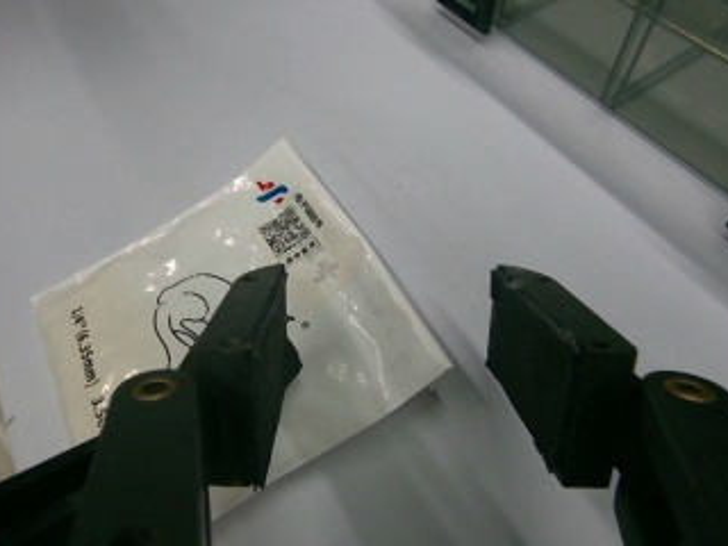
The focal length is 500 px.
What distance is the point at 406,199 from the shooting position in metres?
0.14

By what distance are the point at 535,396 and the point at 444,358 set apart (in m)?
0.03

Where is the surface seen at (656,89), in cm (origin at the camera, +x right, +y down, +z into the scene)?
(8.6, -5.4, 14.8)

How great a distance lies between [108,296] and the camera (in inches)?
5.19

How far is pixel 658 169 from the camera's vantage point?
0.14m

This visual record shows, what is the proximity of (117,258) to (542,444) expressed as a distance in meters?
0.12

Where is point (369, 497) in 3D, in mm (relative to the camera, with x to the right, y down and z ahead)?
(1, 47, 104)

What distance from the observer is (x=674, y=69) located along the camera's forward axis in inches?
6.00

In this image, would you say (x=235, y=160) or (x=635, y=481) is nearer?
(x=635, y=481)

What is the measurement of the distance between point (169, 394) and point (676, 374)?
0.07 m

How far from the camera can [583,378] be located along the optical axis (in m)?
0.07

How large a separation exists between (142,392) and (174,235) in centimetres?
8.4

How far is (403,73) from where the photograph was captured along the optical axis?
0.535 feet

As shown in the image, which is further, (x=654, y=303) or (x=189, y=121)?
(x=189, y=121)

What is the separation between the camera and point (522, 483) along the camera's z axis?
10.3 cm

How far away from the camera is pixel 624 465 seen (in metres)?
0.07

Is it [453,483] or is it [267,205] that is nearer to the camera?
[453,483]

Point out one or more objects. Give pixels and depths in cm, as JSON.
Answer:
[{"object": "packet", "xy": [149, 283], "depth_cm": 13.2}]
